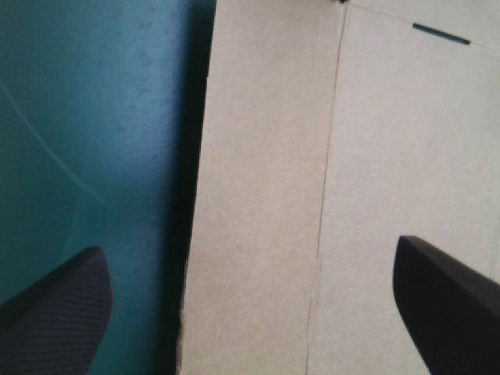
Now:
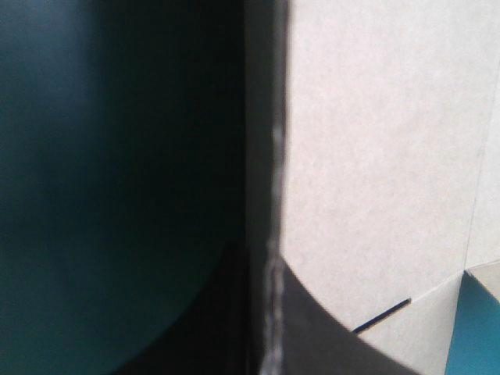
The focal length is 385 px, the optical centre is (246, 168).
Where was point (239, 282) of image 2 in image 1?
on the gripper
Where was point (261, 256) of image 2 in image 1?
on the gripper
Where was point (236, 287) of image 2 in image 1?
on the gripper
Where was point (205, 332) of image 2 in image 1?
on the gripper
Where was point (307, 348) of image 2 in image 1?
on the gripper
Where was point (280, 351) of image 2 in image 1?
on the gripper
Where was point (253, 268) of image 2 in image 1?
on the gripper
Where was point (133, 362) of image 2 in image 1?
on the gripper
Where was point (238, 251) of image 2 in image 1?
on the gripper
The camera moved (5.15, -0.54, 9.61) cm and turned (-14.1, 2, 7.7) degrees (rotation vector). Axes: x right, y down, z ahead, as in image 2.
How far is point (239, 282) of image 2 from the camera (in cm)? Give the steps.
In image 1: it moves with the camera, so can't triangulate
Depth by eye ≈ 9.1 cm
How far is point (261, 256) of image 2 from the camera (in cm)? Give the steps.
In image 1: it moves with the camera, so can't triangulate
Depth by eye ≈ 10.3 cm
